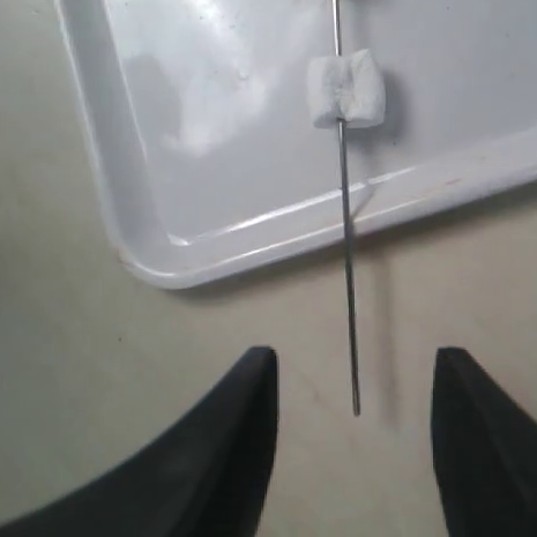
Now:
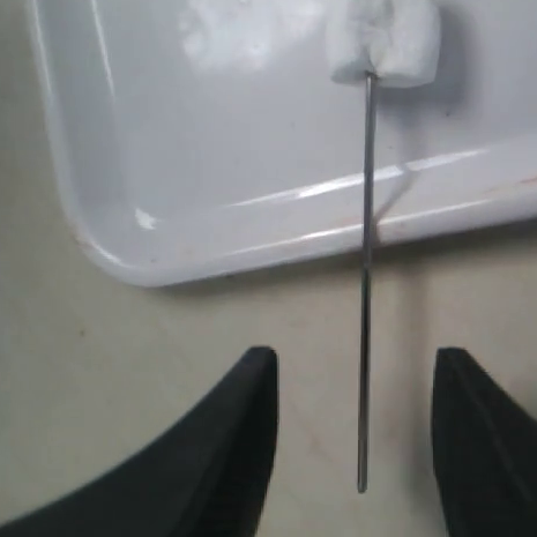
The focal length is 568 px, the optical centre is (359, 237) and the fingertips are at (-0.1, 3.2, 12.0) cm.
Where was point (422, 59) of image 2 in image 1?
[374, 107]
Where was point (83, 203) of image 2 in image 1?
[126, 231]
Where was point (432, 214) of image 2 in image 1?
[391, 210]
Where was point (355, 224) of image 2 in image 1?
[337, 223]
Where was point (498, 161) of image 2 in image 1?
[431, 170]
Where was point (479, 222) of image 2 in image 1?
[423, 212]
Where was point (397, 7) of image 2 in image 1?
[355, 75]
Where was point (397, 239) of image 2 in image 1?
[369, 230]
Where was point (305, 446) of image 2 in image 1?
[309, 399]
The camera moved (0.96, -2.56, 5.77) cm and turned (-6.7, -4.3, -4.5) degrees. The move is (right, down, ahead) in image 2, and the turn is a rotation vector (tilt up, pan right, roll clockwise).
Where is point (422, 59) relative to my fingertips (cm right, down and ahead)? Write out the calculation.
In image 1: (374, 107)
Lens distortion: small
Without the rotation = (374, 107) rotated by (6.7, 4.3, 4.5) degrees = (431, 37)
Disparity in y = 37 - 59 = -22 px
Pixels from centre = 37 - 237 = -200 px
Depth = (focal length * move down - pixels from centre * move ahead) / disparity = (568 * (-2.56) - (-200) * 5.77) / (-22) = (-1454.08 - (-1154)) / (-22) = -300.08 / (-22) = 13.6 cm
Right of the camera = (x - centre x) * depth / focal length = (422 - 359) * 13.6 / 568 = 1.5 cm
Down from the camera = (y - centre y) * depth / focal length = (59 - 237) * 13.6 / 568 = -4.3 cm
Offset = (right, down, depth) - fingertips = (1.5, -4.3, 13.6) - (-0.1, 3.2, 12.0) = (1.6, -7.5, 1.6) cm
Between the fingers? no
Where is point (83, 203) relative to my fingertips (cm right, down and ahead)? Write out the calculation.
In image 1: (126, 231)
Lens distortion: small
Without the rotation = (126, 231) rotated by (6.7, 4.3, 4.5) degrees = (176, 149)
Disparity in x = 176 - 83 = 93 px
Pixels from centre = 176 - 359 = -183 px
Depth = (focal length * move right - pixels from centre * move ahead) / disparity = (568 * 0.96 - (-183) * 5.77) / 93 = (545.28 - (-1055.91)) / 93 = 1601.19 / 93 = 17.2 cm
Right of the camera = (x - centre x) * depth / focal length = (83 - 359) * 17.2 / 568 = -8.4 cm
Down from the camera = (y - centre y) * depth / focal length = (203 - 237) * 17.2 / 568 = -1.0 cm
Offset = (right, down, depth) - fingertips = (-8.4, -1.0, 17.2) - (-0.1, 3.2, 12.0) = (-8.3, -4.2, 5.2) cm
Between the fingers? no
